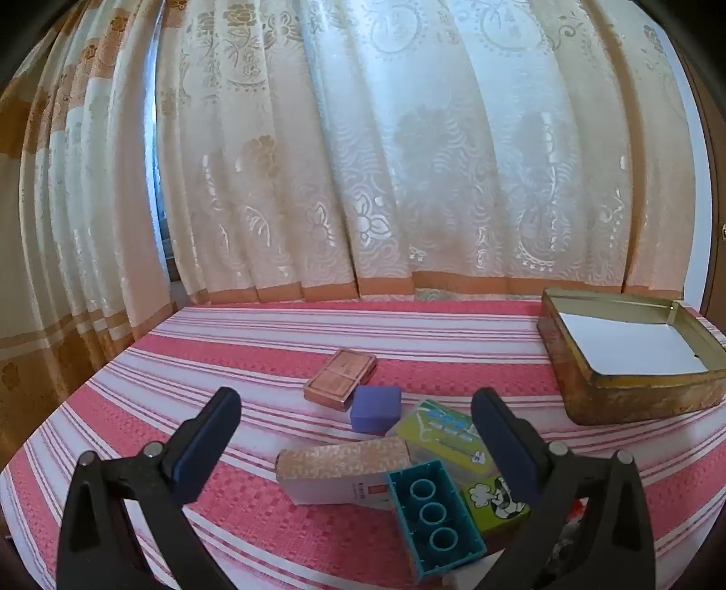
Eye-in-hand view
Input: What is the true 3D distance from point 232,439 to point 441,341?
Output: 25.3 cm
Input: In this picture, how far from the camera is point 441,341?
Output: 32.3 cm
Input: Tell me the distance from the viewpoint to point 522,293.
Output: 40.2 cm
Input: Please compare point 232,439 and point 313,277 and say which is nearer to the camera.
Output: point 232,439
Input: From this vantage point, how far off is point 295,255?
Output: 44.6 cm
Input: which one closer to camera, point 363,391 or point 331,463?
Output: point 331,463
